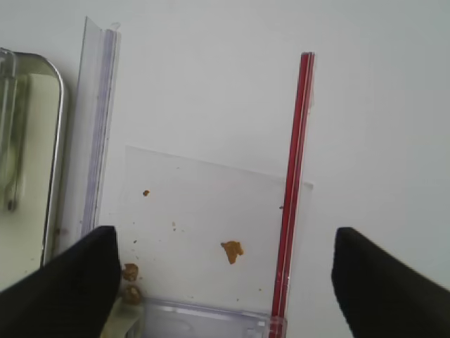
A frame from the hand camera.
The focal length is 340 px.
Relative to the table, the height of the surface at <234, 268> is 0.0 cm.
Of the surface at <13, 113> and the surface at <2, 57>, the surface at <13, 113> is lower.
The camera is 28.0 cm above the table.
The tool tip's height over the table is 16.1 cm.
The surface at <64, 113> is 1.6 cm above the table.
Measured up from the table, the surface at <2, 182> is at 1.6 cm.
